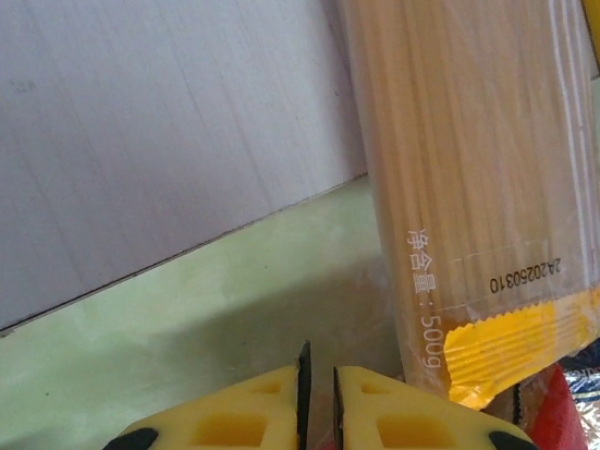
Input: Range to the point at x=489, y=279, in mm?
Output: 102mm
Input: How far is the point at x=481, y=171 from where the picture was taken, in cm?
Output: 10.6cm
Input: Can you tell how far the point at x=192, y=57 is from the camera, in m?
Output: 0.098m
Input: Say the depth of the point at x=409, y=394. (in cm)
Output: 7.4cm
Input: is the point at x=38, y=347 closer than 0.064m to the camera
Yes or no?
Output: no
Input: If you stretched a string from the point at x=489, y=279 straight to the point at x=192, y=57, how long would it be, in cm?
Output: 8.7cm
